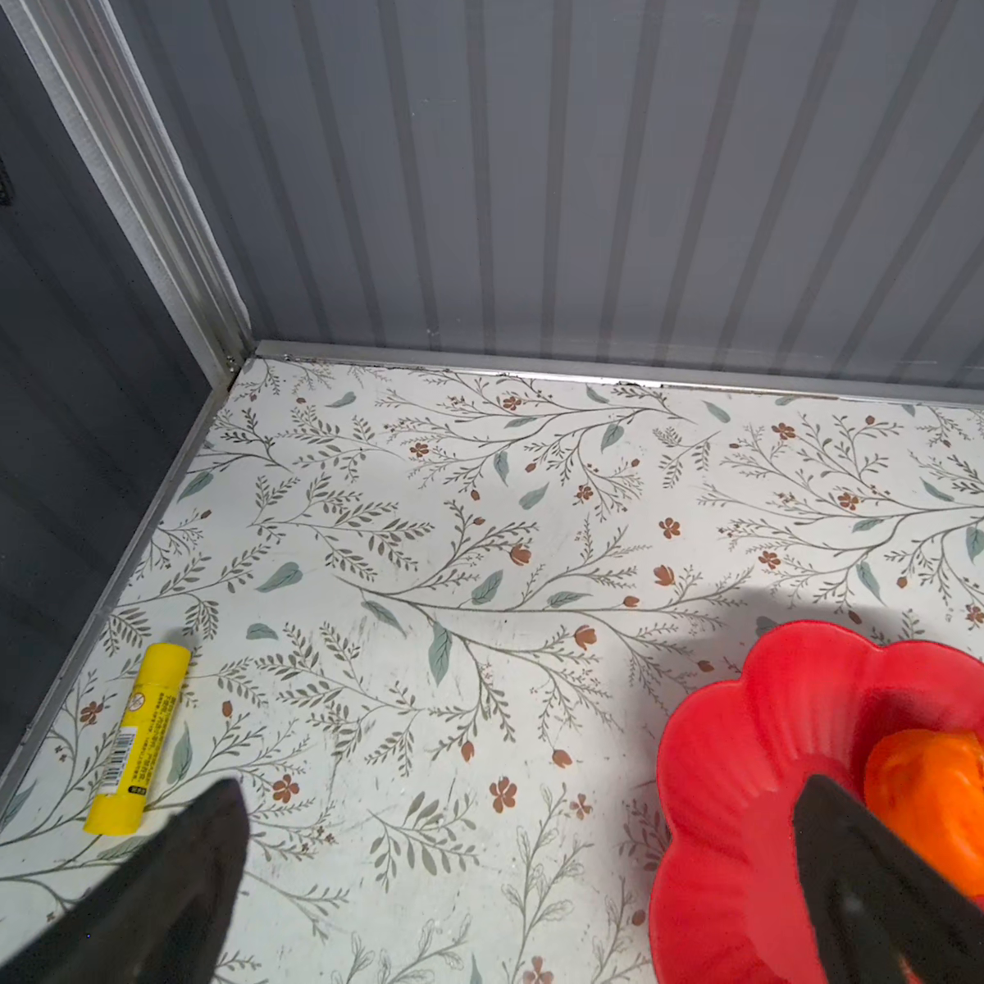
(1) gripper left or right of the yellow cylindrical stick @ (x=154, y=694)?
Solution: Right
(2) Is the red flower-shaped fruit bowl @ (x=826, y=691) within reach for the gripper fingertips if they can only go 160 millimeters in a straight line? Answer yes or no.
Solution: No
